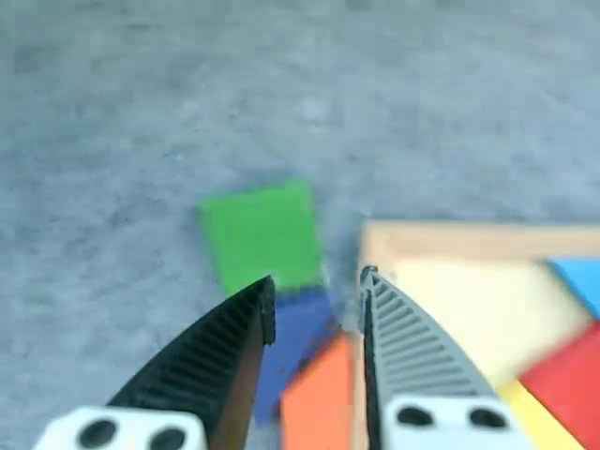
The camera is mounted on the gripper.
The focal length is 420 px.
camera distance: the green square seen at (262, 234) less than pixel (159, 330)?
Yes.

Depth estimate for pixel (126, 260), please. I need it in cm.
It's 15.1 cm away.

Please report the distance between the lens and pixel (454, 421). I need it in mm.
Around 73 mm.

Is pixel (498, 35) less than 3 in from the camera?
No.

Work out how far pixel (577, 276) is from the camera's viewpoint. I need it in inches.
The camera is 5.4 in from pixel (577, 276).

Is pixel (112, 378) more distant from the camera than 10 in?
No.

